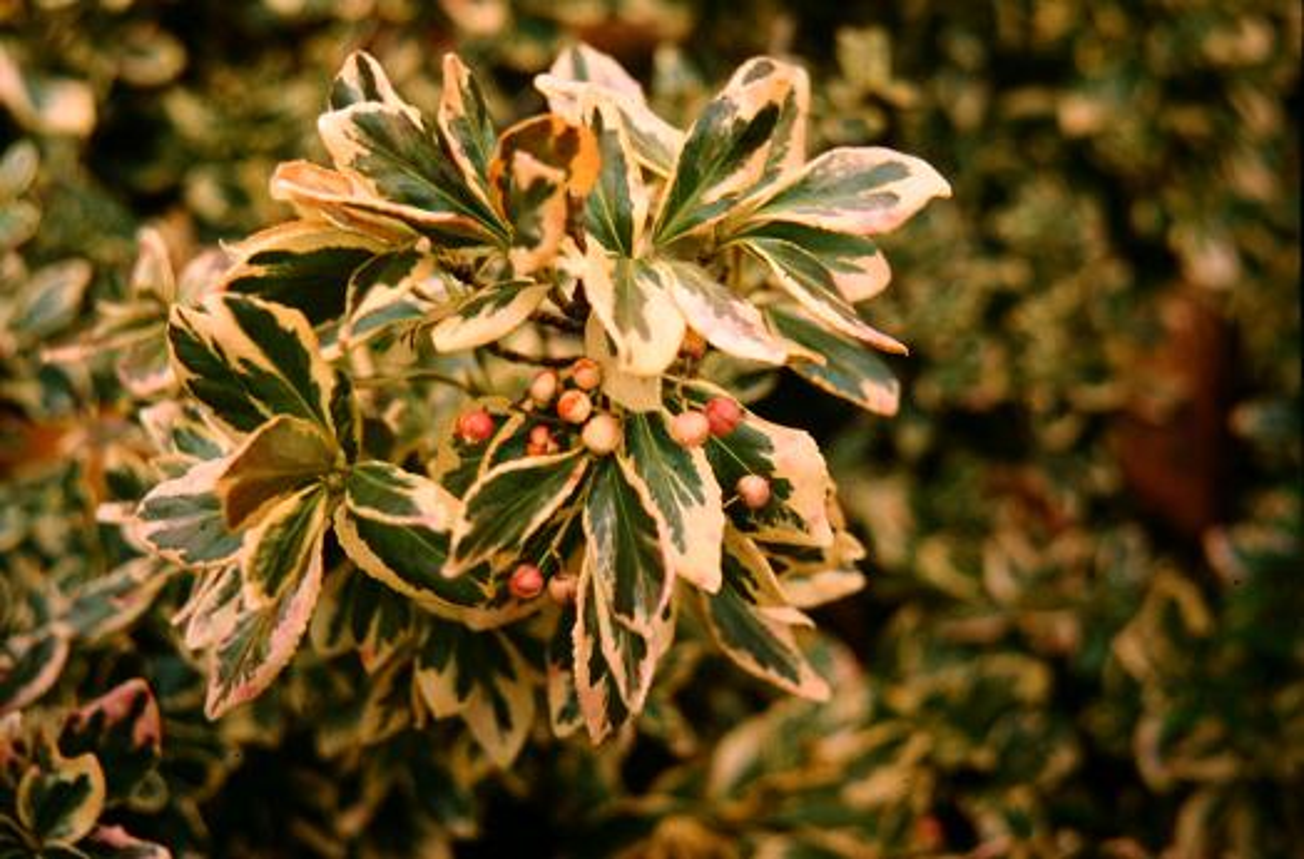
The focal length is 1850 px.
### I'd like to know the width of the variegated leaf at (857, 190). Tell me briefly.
0.6 in

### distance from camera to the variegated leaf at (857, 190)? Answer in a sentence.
That's 13.4 in.

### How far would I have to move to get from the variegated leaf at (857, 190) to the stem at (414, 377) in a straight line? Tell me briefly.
roughly 3.7 in

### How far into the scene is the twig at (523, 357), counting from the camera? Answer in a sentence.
It's 14.0 in away.

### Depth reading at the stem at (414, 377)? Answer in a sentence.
It's 14.4 in away.

